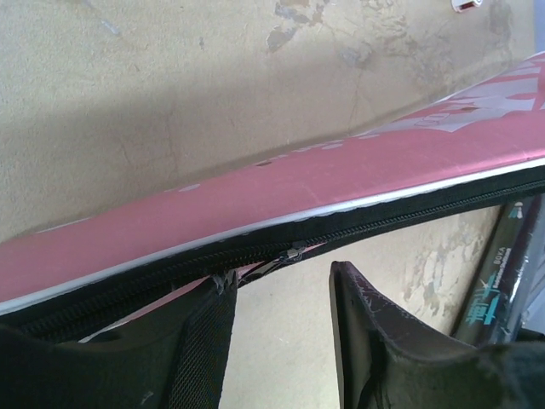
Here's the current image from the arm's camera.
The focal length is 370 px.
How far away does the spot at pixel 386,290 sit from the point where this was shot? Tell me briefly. Along the camera's viewing axis, the spot at pixel 386,290 is 0.367 m out.
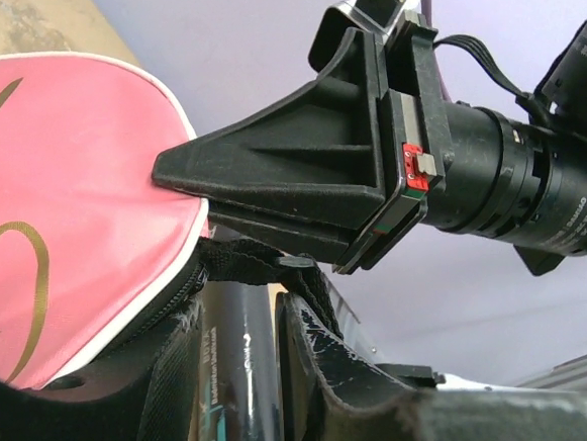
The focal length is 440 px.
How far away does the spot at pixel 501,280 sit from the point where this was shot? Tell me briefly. Along the camera's viewing axis, the spot at pixel 501,280 is 0.603 m out.
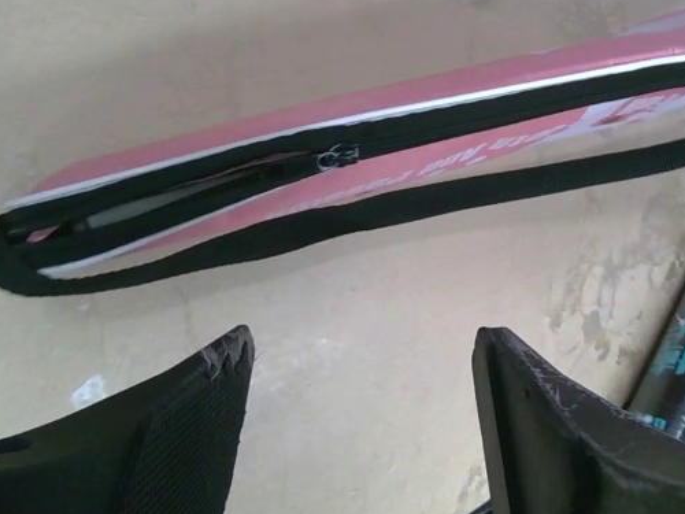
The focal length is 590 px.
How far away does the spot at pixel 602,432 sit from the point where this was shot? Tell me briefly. Along the camera's viewing axis, the spot at pixel 602,432 is 0.083 m out.
